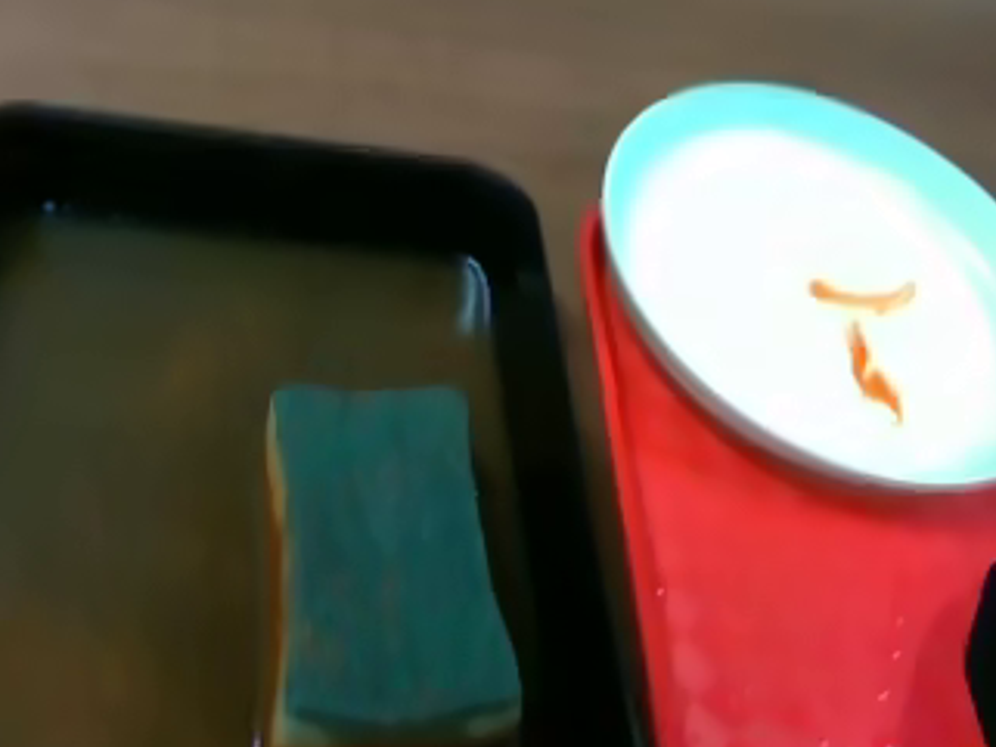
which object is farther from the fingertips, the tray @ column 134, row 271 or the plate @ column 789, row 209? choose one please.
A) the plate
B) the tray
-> A
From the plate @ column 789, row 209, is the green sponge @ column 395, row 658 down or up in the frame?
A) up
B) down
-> B
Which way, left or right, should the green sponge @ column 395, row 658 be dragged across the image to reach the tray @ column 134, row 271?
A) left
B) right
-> A
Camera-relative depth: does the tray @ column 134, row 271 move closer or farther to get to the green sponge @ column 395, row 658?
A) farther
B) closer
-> B
